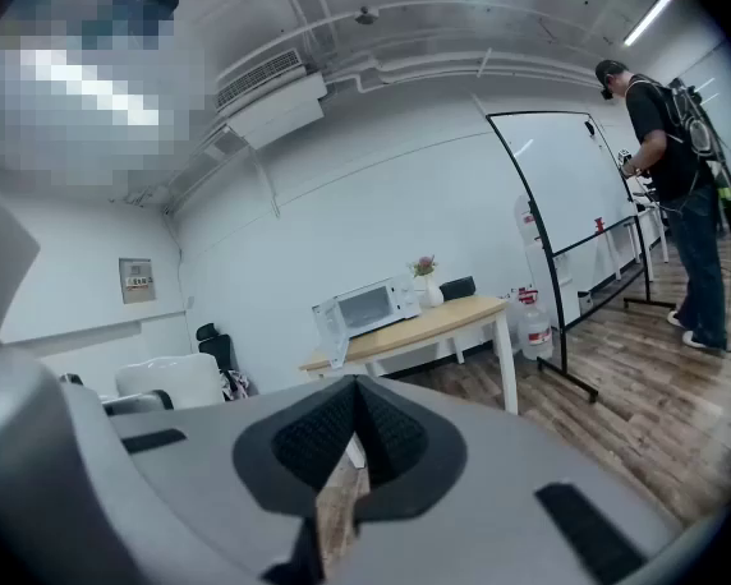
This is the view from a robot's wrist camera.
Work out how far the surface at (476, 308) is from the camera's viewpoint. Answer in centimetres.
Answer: The camera is 84.2 centimetres from the surface at (476, 308).
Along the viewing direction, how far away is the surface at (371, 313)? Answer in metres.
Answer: Approximately 1.119 metres.
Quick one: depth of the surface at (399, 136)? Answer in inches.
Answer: Maybe 67.8 inches.
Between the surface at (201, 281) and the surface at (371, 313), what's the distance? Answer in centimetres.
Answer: Estimated: 256.1 centimetres.
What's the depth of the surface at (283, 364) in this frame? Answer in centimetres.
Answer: The depth is 208.3 centimetres.
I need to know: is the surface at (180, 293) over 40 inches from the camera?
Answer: yes
